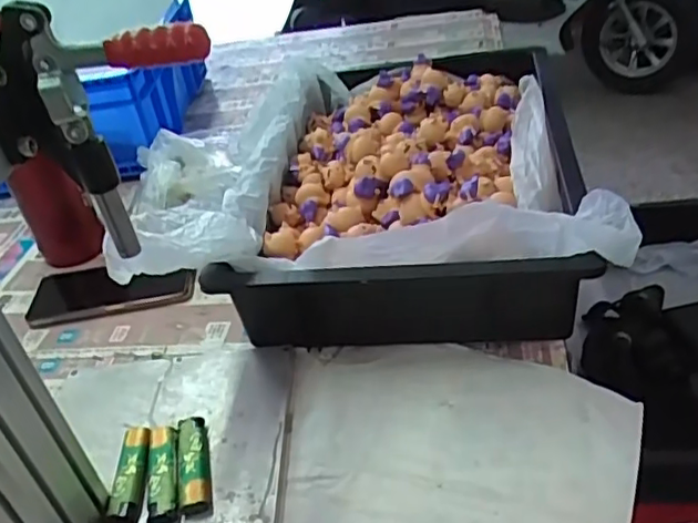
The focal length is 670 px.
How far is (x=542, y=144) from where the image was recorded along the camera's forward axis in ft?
2.002

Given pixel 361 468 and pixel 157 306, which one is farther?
pixel 157 306

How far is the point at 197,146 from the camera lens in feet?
2.605

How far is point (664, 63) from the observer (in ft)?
7.270

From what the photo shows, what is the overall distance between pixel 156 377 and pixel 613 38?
6.943ft

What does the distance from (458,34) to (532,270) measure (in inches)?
28.82

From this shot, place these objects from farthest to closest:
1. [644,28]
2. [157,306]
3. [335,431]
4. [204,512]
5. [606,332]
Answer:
[644,28] > [606,332] > [157,306] > [335,431] > [204,512]

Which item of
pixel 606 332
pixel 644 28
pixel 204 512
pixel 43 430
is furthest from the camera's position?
pixel 644 28

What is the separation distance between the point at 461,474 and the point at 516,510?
4.3 cm

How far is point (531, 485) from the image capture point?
1.467ft

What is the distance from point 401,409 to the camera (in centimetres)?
51.5

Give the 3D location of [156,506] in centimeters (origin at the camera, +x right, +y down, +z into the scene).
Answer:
(-13.0, 16.6, 45.4)

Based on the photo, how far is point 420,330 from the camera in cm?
54.5

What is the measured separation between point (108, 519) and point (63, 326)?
26.7 cm

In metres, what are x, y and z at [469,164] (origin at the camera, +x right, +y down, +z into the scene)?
(0.106, -0.086, 0.593)

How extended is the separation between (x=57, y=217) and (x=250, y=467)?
375 mm

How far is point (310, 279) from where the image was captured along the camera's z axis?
1.704ft

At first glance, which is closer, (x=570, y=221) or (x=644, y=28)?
(x=570, y=221)

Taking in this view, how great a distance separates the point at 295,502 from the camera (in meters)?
0.465

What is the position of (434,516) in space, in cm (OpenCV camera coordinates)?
(5.5, 16.5, 43.3)

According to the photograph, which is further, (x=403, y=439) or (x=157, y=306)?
(x=157, y=306)

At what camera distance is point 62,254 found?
2.450 ft

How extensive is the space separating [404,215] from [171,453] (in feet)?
0.850
